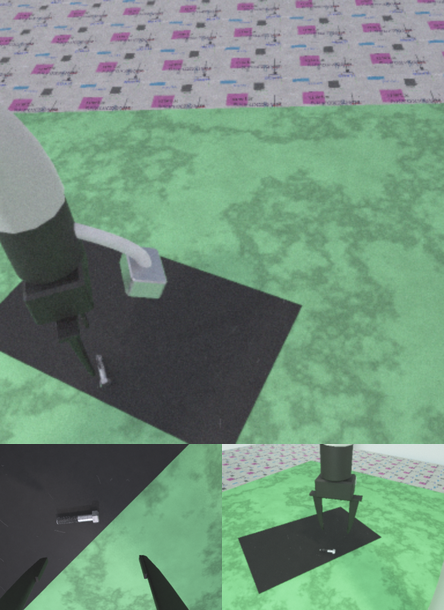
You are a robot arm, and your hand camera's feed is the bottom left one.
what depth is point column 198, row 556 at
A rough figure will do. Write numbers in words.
Twenty-four centimetres

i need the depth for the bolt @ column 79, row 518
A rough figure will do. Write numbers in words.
Nineteen centimetres

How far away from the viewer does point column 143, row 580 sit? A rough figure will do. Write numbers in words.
Twenty-five centimetres

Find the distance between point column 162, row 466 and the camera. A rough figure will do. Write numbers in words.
Eighteen centimetres

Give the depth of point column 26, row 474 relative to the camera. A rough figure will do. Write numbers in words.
Eighteen centimetres

